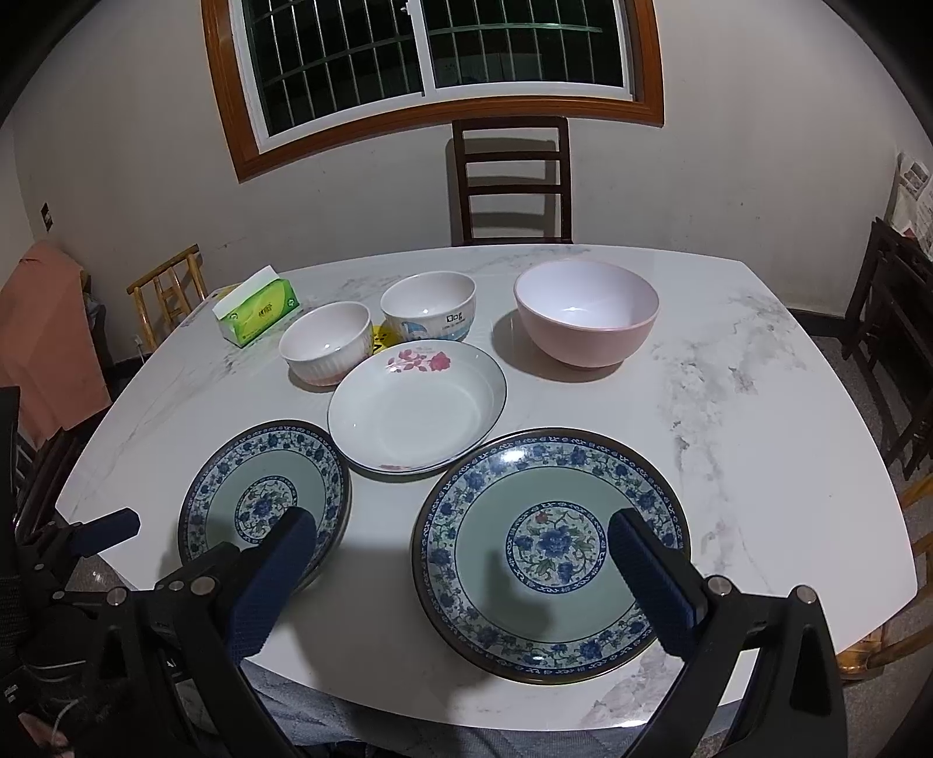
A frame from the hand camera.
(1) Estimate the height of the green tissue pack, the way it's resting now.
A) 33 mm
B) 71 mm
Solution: B)
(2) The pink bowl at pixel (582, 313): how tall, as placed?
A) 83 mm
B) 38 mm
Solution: A)
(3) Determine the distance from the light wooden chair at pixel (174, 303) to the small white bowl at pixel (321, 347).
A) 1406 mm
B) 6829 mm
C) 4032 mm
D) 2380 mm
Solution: A)
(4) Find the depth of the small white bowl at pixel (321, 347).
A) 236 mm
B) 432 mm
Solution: B)
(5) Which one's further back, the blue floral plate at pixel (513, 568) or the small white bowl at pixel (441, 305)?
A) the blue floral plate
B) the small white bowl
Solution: B)
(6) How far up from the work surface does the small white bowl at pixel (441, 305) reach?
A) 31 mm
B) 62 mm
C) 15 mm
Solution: B)
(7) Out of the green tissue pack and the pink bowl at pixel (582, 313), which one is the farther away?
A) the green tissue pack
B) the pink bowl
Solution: A)
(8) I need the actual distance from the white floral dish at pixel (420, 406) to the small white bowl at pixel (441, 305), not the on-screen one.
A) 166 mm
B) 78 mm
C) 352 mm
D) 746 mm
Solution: A)
